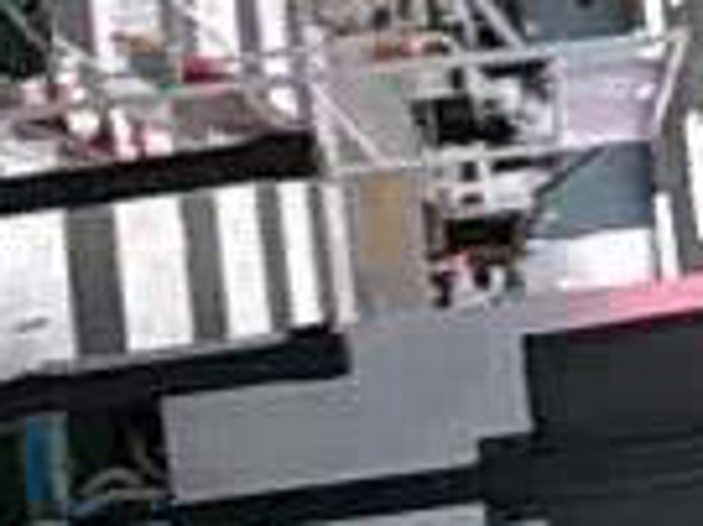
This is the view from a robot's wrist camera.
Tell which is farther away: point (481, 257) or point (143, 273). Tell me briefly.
Given point (481, 257) and point (143, 273), the farther one from the lens is point (481, 257).

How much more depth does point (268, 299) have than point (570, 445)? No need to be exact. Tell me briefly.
The extra depth of point (268, 299) over point (570, 445) is 11 feet.

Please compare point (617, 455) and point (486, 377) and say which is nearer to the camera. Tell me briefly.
Between point (617, 455) and point (486, 377), the one that comes first in depth is point (617, 455).

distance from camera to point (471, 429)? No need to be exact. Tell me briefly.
From the viewpoint of this photo, point (471, 429) is 7 feet away.

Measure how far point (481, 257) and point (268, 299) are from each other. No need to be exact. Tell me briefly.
The Euclidean distance from point (481, 257) to point (268, 299) measures 10 feet.

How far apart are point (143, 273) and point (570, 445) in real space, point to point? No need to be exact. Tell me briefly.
distance from point (143, 273) to point (570, 445) is roughly 8 feet

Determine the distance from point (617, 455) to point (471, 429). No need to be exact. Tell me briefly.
The segment joining point (617, 455) and point (471, 429) has a length of 3 feet.

